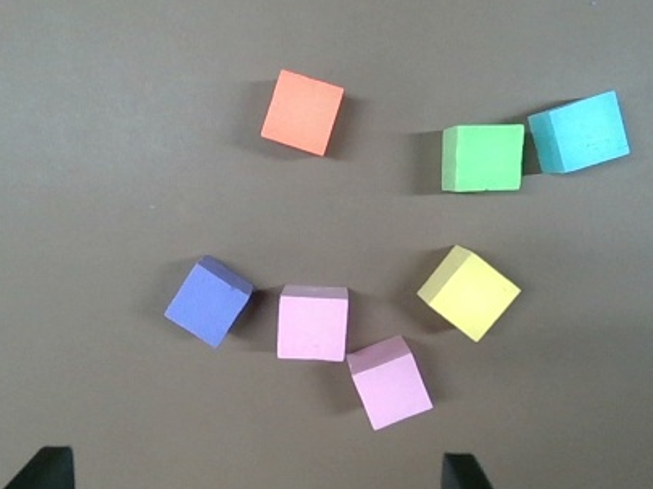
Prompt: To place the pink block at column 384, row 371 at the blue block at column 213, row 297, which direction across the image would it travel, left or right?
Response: left

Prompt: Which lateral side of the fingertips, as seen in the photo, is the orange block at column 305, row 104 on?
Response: right

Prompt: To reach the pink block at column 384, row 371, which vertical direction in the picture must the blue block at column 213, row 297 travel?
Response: down

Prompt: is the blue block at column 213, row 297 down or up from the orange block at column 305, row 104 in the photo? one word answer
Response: down

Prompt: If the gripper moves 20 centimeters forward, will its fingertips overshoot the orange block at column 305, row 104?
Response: nope

